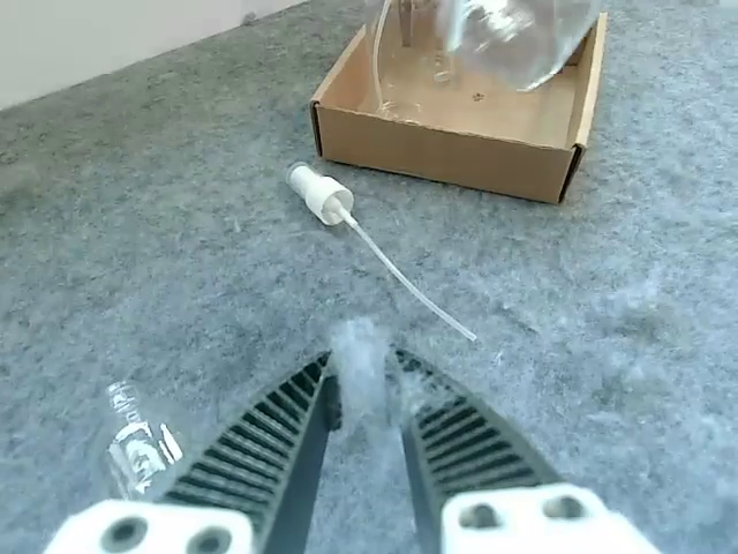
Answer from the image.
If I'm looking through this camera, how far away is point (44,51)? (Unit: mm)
About 391 mm
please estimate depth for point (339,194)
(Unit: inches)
About 11 in
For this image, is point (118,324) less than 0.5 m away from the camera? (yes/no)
Yes
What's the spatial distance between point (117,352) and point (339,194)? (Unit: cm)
About 14 cm
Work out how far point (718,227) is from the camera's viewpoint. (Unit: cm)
About 28 cm
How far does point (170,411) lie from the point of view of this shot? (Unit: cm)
About 23 cm
